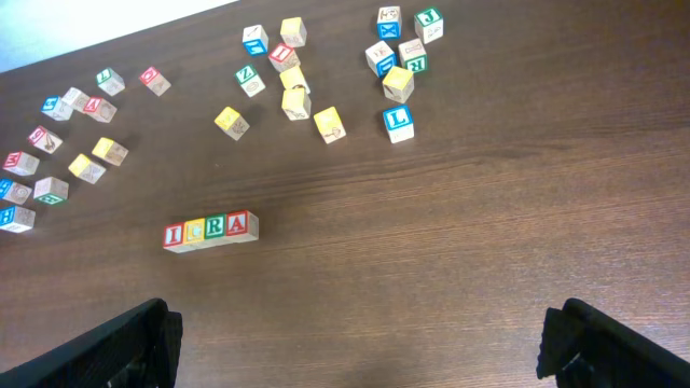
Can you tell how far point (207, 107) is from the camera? Roughly 56.7 cm
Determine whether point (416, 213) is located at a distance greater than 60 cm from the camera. No
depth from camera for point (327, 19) Roughly 58.1 cm
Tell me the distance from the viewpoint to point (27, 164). Roughly 60.2 cm
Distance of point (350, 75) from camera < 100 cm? Yes
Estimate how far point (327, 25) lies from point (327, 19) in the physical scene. Roughly 1.2 cm
